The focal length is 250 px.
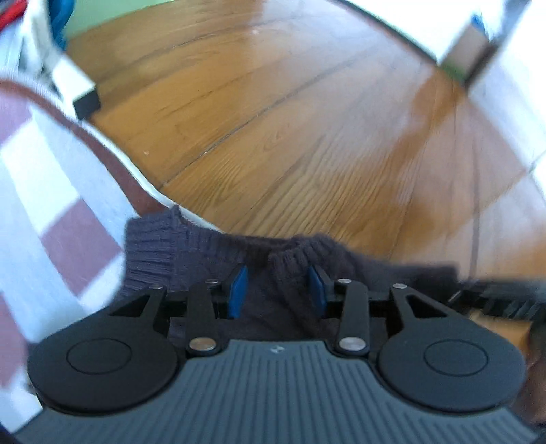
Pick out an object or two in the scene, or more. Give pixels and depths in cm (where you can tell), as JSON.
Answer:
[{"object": "wooden floor", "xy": [290, 120], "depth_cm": 27.3}, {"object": "dark navy knitted sweater", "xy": [191, 249]}]

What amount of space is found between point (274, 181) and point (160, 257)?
0.396 ft

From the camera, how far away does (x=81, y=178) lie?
0.172 m

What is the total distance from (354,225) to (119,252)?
0.665ft

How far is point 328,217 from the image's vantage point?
22.8cm

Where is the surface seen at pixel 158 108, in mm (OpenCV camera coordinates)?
(-129, -128, 231)

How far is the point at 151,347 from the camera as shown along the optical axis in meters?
0.058

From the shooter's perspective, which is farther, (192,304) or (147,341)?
(192,304)

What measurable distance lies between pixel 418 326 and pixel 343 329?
0.025m

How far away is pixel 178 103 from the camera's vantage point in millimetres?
240

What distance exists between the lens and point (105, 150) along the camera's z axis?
0.190 metres

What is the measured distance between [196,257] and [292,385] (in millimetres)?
127

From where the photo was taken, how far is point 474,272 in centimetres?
26.4

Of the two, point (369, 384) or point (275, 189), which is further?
point (275, 189)

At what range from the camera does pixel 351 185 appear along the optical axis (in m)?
0.254

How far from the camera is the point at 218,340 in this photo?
0.066 m

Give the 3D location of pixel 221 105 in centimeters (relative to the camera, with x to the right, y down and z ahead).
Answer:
(-6.2, -13.5, 25.4)

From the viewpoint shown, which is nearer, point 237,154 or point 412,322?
point 412,322
